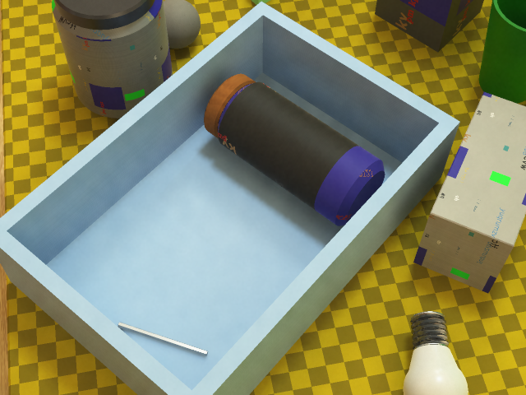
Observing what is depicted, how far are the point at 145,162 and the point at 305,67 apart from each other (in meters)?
0.159

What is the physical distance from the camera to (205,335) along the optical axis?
0.597m

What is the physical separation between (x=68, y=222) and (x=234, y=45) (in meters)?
0.199

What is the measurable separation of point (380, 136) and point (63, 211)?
0.876 ft

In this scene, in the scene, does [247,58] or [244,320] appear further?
[247,58]

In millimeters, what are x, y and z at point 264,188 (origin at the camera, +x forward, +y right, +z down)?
(669, 1, -8)

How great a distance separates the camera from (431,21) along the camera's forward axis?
73.5 cm

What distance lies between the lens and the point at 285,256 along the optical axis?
63.4cm

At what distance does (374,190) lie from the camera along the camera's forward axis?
63.6 centimetres

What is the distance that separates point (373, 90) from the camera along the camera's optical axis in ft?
2.112

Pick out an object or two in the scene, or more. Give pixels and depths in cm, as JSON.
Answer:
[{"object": "bulb", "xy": [432, 359], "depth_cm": 55.1}, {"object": "jar", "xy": [293, 148], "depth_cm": 62.0}]

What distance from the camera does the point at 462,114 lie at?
71.6 centimetres

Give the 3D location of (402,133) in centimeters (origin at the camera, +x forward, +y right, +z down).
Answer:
(65.6, 11.4, -5.2)

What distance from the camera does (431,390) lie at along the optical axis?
536mm

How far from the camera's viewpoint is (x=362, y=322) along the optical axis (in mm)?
607

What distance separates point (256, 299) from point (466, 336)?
0.160 m

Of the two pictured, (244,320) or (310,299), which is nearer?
(310,299)

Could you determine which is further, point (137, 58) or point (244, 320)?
point (137, 58)
